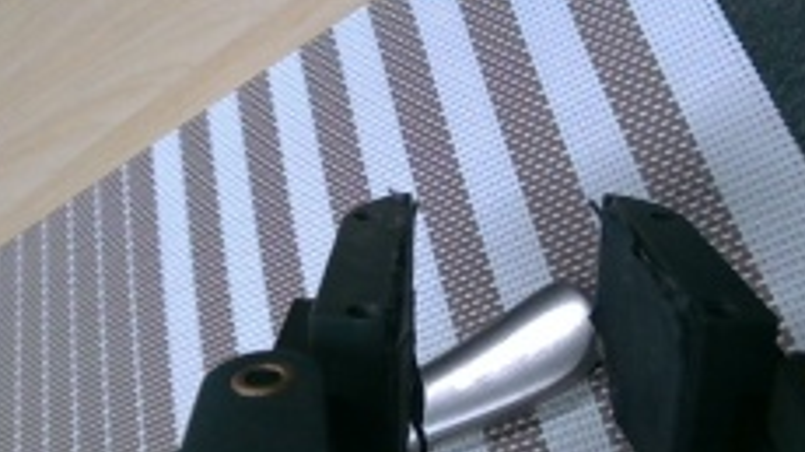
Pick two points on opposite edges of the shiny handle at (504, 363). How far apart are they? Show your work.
Real span ~ 1.5 cm
Opposite edges: (483, 330), (528, 401)
Span in the image = sqrt((528 - 483)**2 + (401 - 330)**2) = 84 px
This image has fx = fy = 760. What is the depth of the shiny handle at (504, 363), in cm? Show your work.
Depth = focal length * real span / span in the image = 760 * 1.5 / 84 = 13.6 cm
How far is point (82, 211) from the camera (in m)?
0.231
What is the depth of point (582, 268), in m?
0.141
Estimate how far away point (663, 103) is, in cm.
14.3
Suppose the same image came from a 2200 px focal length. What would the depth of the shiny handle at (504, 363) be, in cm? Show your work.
Depth = focal length * real span / span in the image = 2200 * 1.5 / 84 = 39.3 cm
